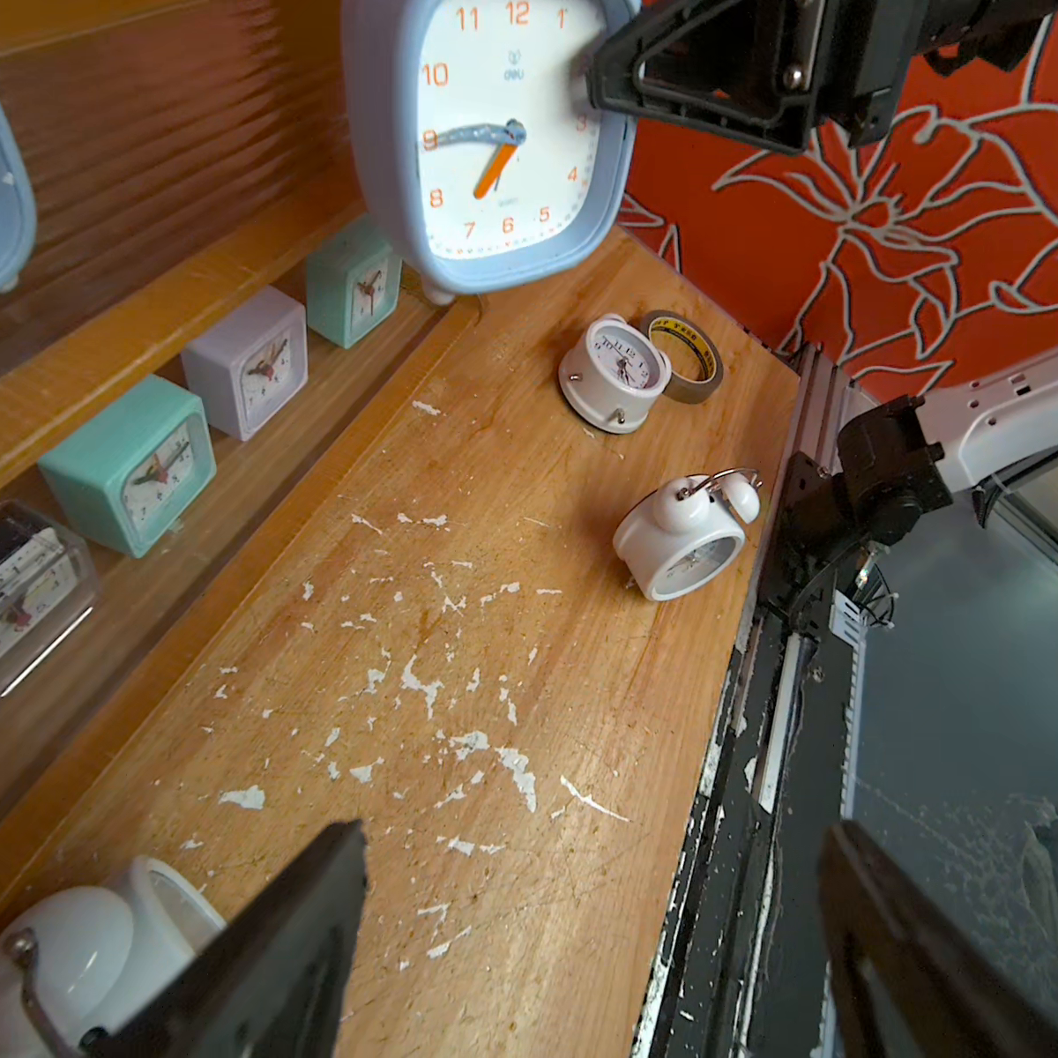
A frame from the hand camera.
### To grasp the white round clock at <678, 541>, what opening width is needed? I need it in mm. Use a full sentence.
A gripper closing on the white round clock at <678, 541> needs an opening of about 102 mm.

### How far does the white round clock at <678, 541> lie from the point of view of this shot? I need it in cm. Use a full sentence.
The camera is separated from the white round clock at <678, 541> by 38.4 cm.

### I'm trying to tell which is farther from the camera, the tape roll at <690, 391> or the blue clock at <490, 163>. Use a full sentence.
Seen from the camera, of the tape roll at <690, 391> and the blue clock at <490, 163> the further one is the tape roll.

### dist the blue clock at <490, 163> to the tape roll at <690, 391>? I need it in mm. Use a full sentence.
The distance separating the blue clock at <490, 163> and the tape roll at <690, 391> is roughly 384 mm.

